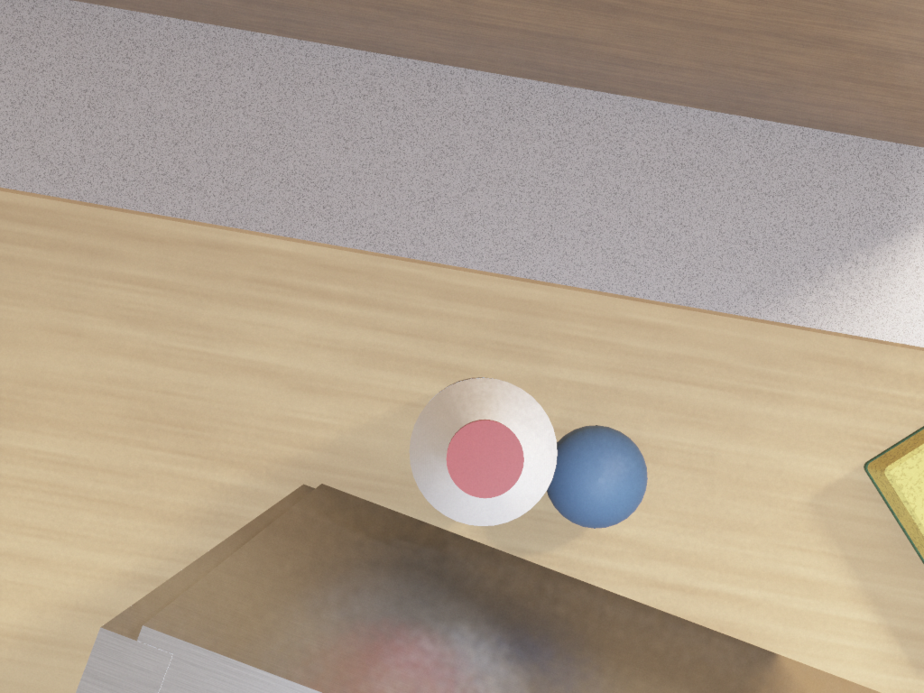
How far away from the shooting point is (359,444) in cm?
70.3

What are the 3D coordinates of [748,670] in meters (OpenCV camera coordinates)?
(0.122, 0.138, 0.599)

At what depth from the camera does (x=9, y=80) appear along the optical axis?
1.491m

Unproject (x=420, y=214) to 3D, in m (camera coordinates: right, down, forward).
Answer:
(-0.044, -0.140, 1.489)

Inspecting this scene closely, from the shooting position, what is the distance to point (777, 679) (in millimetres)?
604

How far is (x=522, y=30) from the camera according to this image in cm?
128.8

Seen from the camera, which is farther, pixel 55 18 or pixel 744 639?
pixel 55 18

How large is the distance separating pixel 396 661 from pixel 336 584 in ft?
0.267

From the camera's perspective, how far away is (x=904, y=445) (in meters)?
0.687

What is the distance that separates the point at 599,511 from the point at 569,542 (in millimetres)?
50

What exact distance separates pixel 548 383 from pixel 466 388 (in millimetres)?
126

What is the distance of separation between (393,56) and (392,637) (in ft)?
3.829

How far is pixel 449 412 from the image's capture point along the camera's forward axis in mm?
574

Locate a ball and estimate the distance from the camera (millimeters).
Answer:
[597,476], 653 millimeters

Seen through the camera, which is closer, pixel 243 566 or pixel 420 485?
pixel 243 566

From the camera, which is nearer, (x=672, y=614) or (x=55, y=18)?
(x=672, y=614)

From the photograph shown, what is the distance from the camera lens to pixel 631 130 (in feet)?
4.891

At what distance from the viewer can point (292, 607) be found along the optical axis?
1.259 feet
